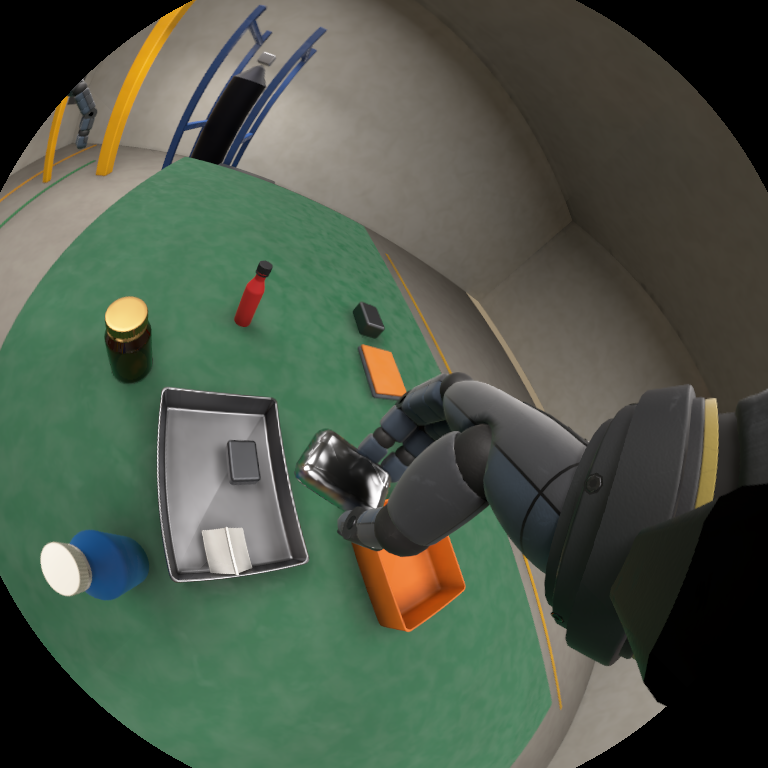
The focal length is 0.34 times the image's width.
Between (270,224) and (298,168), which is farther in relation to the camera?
(298,168)

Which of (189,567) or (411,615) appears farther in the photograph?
(411,615)

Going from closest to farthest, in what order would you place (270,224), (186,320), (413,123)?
1. (186,320)
2. (270,224)
3. (413,123)

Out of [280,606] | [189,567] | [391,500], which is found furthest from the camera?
[280,606]

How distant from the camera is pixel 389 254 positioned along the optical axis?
4281mm

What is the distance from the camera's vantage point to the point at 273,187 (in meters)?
0.887

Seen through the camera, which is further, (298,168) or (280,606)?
(298,168)

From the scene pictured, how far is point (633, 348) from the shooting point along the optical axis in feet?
13.326

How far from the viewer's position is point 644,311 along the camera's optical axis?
3795 mm

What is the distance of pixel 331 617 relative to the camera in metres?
0.239

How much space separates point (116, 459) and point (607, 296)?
25.538ft

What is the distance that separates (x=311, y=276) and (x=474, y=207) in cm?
577.9

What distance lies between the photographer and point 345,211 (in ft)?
13.412

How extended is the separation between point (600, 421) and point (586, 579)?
6.934m

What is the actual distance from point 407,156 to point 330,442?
17.092ft

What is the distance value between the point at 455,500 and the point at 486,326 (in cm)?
672.7

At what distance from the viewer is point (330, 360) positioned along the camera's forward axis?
52.3 cm

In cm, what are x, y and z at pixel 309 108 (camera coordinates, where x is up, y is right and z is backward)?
(416.1, -112.5, -217.4)

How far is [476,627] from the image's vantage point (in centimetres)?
33.9

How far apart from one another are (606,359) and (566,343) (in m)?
1.176

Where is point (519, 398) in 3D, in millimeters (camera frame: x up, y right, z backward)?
(-282, 2637, -4558)

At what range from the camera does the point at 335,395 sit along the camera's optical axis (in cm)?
47.9

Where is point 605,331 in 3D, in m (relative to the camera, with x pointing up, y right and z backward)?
(1.296, 5.468, -4.643)
